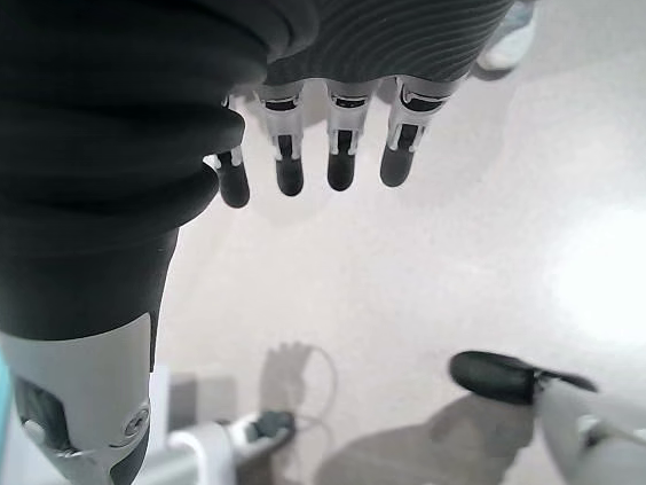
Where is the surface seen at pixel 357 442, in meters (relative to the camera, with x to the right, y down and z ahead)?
(0.061, 0.348, 0.619)

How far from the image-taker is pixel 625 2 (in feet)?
1.782

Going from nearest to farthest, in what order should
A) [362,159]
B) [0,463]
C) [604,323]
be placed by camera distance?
[0,463] → [604,323] → [362,159]

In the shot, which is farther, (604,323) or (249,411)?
(249,411)

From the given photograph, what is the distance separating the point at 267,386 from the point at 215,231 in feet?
1.182

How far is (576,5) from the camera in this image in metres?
0.573

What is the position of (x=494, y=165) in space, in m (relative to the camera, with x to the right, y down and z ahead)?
(0.286, -0.127, 0.595)

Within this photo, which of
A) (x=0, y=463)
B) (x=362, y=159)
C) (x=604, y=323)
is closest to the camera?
(x=0, y=463)

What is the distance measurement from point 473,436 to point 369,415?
0.543 feet

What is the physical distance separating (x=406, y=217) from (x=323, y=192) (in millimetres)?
177

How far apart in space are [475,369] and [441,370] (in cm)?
5.5

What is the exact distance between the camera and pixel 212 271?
799 millimetres

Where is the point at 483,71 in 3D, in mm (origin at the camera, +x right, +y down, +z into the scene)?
(280, -297, 620)

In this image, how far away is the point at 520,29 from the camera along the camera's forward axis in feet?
1.846

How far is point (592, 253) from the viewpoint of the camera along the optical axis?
1.715 feet

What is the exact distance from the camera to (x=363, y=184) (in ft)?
2.253

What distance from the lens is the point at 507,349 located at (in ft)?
1.804

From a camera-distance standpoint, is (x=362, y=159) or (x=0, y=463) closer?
(x=0, y=463)

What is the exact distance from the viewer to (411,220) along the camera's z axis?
2.095 ft

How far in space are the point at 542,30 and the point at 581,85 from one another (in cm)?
11.7

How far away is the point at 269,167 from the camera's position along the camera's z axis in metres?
0.785

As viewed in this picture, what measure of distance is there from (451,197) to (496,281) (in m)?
0.156
